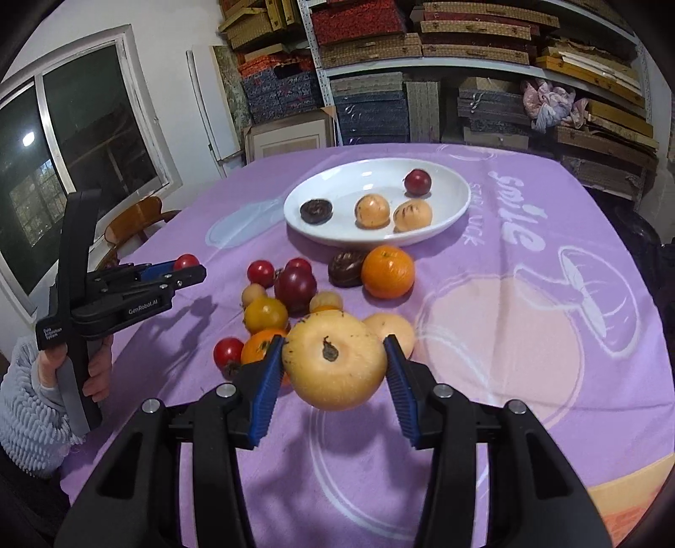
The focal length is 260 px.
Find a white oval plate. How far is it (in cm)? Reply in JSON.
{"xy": [341, 185], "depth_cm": 41.6}
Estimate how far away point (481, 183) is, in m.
0.373
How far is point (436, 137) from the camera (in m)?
1.130
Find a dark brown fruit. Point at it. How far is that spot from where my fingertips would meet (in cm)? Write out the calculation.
Where the fingertips would meet: pixel (335, 348), depth ≈ 12.9 cm
Dark brown fruit: pixel (315, 212), depth ≈ 32.8 cm
Forward = object depth - fingertip depth = 32.8 - 12.9 = 19.9 cm
Right of the fingertips ≈ -2.5 cm
Down from the fingertips ≈ -12.1 cm
Distance = sqrt(forward^2 + right^2 + down^2) = sqrt(19.9^2 + (-2.5)^2 + (-12.1)^2) = 23.4 cm
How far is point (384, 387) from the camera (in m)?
0.171
